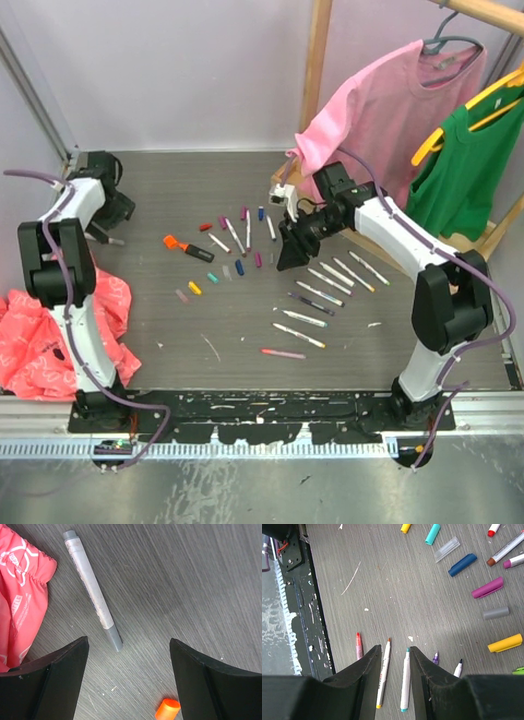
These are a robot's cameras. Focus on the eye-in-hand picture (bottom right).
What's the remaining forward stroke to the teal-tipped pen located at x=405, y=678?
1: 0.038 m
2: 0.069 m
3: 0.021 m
1
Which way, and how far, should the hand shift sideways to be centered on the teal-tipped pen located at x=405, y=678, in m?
0.016 m right
